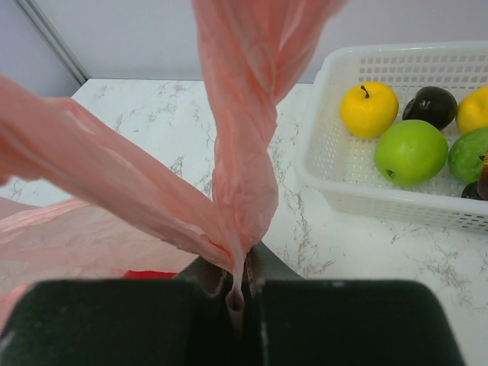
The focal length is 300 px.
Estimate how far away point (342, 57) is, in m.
0.440
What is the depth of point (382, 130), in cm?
42.5
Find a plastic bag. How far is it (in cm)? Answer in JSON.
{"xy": [258, 43], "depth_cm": 7.4}
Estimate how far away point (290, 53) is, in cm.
8.1
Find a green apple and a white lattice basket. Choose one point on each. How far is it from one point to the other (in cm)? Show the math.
Green apple: pixel (412, 149), depth ~ 34.3 cm
White lattice basket: pixel (334, 164), depth ~ 42.3 cm
Offset in the image plane ~ 6.9 cm
Depth offset = 42.3 - 34.3 = 8.0 cm
Straight-line distance = sqrt(offset in the image plane**2 + depth offset**2) = sqrt(6.9**2 + 8.0**2) = 10.6 cm
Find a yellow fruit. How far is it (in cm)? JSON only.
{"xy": [370, 104], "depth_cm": 41.1}
